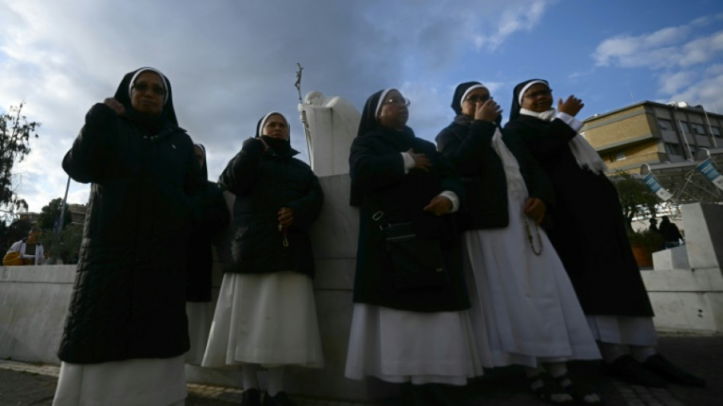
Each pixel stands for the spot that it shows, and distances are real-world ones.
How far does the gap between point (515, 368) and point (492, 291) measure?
0.91 meters

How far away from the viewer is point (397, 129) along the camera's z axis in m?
2.85

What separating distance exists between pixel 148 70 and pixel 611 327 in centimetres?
350

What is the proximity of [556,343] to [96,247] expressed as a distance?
2.54 m

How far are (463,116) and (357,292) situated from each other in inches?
66.4

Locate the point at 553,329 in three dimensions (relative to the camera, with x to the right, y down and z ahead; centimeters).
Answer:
(116, 76, 225)

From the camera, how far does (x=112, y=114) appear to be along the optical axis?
1958 millimetres

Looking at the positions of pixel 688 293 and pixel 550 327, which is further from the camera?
pixel 688 293

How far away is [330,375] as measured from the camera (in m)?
2.73

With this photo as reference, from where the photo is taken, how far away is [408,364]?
6.86ft

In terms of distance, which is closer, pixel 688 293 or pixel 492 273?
pixel 492 273

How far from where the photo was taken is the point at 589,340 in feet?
7.52

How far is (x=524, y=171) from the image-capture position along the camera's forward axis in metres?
2.80

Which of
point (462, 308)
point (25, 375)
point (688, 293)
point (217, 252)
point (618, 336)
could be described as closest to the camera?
point (462, 308)

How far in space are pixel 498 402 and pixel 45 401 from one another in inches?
138

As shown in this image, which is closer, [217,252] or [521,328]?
[521,328]

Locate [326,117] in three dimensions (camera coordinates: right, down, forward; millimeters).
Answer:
(-439, -1058, 4637)

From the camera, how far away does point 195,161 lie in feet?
7.82

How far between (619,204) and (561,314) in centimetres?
122

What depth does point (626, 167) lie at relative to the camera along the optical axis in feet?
159

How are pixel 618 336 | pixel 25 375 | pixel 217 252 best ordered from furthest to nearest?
pixel 25 375
pixel 217 252
pixel 618 336

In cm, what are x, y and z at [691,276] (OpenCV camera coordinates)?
(414, 93, 468)

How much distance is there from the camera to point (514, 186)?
8.79 feet
